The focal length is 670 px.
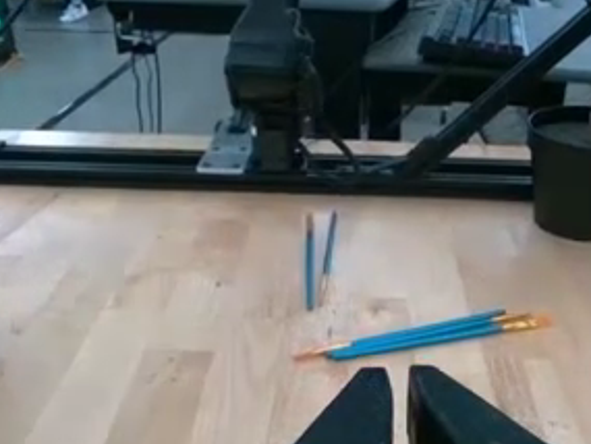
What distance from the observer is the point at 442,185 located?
70.5cm

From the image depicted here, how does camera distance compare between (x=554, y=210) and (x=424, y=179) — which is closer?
(x=554, y=210)

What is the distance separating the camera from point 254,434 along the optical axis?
0.393m

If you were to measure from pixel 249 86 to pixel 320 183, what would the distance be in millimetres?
122

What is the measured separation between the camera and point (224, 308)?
0.517 metres

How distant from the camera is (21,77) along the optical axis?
13.811ft

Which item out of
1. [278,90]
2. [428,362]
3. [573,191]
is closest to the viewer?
[428,362]

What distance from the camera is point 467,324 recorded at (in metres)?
0.488

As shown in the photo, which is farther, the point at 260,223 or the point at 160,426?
the point at 260,223

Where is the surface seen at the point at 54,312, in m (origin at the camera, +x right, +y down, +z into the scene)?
(-0.181, 0.069, 0.512)

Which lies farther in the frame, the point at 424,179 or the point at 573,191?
the point at 424,179

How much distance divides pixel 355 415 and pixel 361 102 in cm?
97.1

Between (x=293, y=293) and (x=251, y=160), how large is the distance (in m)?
0.244

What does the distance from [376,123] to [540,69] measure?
38.5 centimetres

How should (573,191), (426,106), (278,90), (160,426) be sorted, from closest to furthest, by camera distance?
(160,426) < (573,191) < (278,90) < (426,106)

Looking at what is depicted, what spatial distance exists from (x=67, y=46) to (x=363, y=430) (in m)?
5.356

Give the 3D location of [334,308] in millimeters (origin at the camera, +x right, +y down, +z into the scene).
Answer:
(31, 67, 516)

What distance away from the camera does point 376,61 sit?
99.9 cm

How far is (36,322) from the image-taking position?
0.500 meters

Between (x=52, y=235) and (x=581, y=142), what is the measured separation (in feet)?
1.597

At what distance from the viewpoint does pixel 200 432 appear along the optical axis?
0.393 metres

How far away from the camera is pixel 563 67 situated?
91.4cm

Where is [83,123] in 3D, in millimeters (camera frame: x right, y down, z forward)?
(-1041, -482, 3424)
